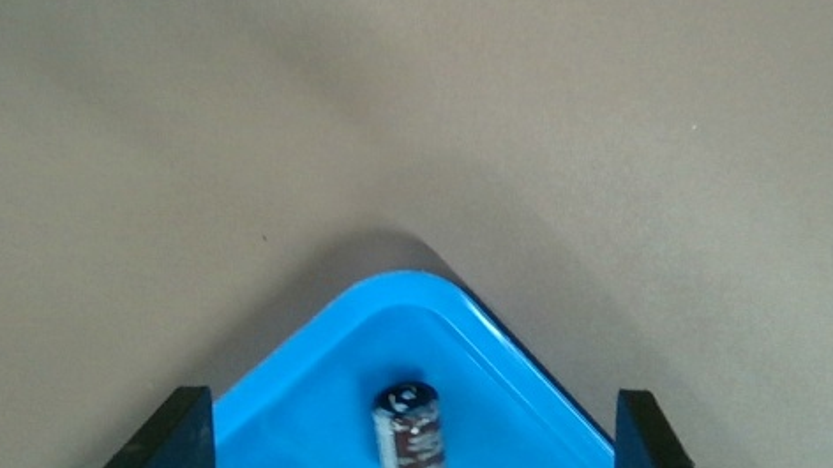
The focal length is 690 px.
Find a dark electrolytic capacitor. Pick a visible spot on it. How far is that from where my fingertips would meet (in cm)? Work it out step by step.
Where the fingertips would meet: at (414, 427), depth ~ 16.4 cm
Dark electrolytic capacitor: at (406, 408), depth ~ 29.9 cm
Ahead = object depth - fingertip depth = 29.9 - 16.4 = 13.5 cm
Right of the fingertips ~ -1.2 cm
Down from the fingertips ~ 4.3 cm
Total distance = sqrt(ahead**2 + right**2 + down**2) = sqrt(13.5**2 + (-1.2)**2 + 4.3**2) = 14.2 cm
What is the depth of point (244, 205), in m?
0.29
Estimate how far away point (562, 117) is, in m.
0.29
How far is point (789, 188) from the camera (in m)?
0.31
